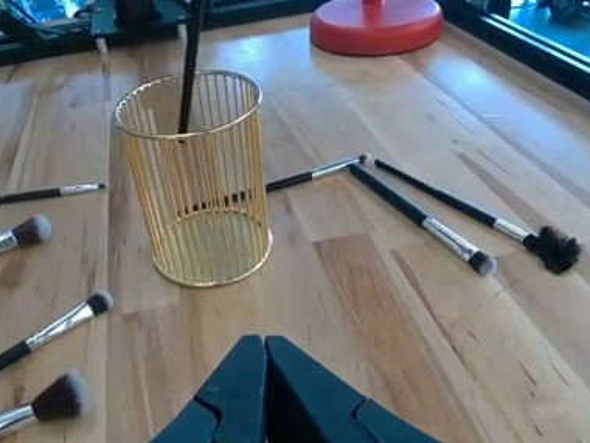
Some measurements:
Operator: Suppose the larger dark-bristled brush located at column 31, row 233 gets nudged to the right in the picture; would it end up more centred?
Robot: yes
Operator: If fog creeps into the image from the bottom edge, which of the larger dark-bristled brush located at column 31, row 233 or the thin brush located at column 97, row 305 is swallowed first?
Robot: the thin brush
